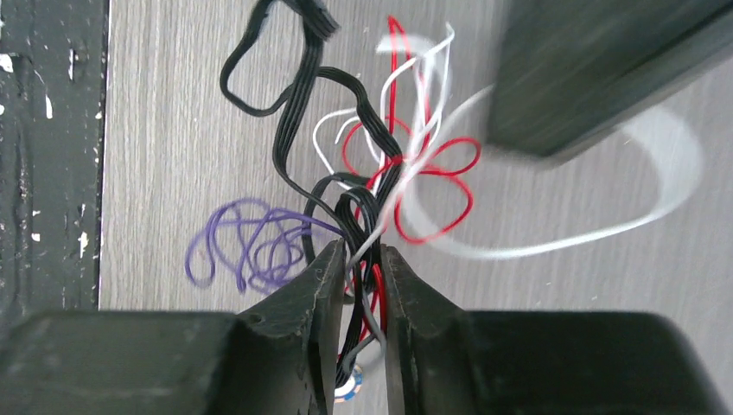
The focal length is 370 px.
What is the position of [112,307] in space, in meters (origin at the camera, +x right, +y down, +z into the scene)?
(-0.190, 0.073, 0.275)

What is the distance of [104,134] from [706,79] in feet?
1.737

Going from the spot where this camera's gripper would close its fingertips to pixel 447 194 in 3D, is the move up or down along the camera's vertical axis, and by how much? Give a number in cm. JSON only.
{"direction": "up", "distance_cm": 2.9}

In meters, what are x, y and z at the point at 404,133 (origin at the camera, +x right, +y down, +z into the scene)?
(0.030, -0.061, 0.305)

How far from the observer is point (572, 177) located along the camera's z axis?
1.131 ft

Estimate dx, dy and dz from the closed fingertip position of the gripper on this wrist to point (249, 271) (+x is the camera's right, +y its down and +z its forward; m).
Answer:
(-0.091, 0.033, 0.144)

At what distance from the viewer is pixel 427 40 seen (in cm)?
29.7

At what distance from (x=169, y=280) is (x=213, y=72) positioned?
6.22 inches

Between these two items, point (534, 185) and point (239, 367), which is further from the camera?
point (534, 185)

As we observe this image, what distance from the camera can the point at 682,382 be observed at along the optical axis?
31 millimetres

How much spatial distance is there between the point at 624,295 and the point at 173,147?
0.438m

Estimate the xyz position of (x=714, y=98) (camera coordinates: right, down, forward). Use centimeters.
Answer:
(34.2, -10.9, 36.6)

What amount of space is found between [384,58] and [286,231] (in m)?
0.156

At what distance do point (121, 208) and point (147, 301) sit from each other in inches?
2.83

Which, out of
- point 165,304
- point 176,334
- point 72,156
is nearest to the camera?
point 176,334

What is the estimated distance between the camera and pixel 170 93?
10.35 inches

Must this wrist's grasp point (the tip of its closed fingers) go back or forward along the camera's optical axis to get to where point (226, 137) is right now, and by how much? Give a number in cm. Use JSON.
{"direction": "forward", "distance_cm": 12.6}

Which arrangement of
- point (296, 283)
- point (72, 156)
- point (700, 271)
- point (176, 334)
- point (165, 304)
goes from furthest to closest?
point (700, 271) → point (165, 304) → point (72, 156) → point (296, 283) → point (176, 334)

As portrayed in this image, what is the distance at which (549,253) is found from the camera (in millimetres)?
351

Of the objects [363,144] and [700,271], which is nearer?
[363,144]

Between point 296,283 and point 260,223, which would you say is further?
point 260,223

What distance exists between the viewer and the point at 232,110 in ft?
0.897

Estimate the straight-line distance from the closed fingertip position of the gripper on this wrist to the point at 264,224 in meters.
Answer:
0.161

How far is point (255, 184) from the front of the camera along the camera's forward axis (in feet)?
0.934

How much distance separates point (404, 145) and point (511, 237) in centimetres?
13.1

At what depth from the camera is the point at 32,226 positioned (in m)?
0.255

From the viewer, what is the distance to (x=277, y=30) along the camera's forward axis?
272 millimetres
